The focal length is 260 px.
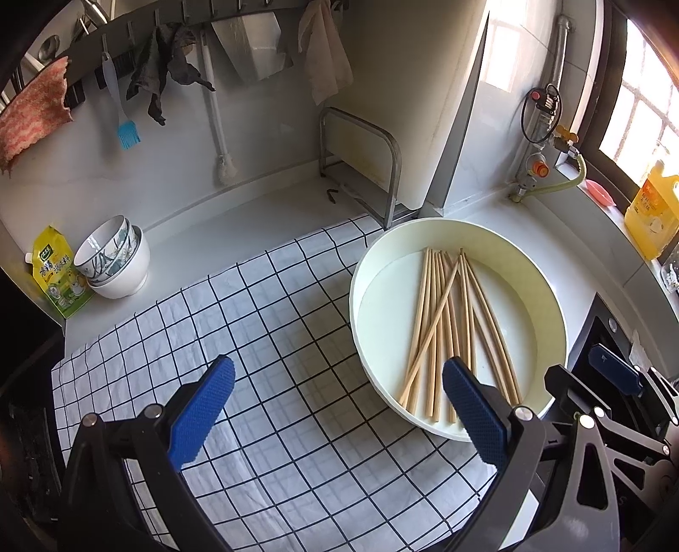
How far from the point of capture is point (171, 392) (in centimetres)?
26.5

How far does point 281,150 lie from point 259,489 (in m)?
0.536

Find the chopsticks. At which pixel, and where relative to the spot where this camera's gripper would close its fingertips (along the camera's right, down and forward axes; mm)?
[450, 327], offset (137, 17, 163)

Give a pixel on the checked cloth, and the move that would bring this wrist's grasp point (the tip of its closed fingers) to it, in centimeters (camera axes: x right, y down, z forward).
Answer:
[237, 323], offset (-13.5, 1.7, 19.8)

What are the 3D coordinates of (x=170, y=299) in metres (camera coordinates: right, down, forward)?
(-0.245, 0.021, 0.322)

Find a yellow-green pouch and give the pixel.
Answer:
[55, 272]

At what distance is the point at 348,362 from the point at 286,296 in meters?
0.126

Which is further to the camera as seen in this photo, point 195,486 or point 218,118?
point 218,118

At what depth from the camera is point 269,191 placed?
19.37 inches

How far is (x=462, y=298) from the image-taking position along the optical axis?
1.033 feet

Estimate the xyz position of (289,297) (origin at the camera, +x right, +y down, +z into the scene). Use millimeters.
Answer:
(-68, 17, 353)

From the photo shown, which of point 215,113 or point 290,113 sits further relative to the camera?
point 290,113

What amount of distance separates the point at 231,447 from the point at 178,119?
0.471m

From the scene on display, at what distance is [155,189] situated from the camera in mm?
352

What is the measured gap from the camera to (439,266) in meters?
0.350

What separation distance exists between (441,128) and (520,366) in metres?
0.320

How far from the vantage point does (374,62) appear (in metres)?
0.280

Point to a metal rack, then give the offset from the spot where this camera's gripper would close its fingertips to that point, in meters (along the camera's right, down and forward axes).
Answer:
(360, 165), offset (0.038, -0.236, 0.277)

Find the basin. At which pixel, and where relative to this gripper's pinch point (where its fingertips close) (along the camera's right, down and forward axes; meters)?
(368,272), offset (0.037, -0.050, 0.189)

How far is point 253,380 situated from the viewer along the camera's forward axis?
286 mm

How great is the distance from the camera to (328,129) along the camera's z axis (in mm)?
431
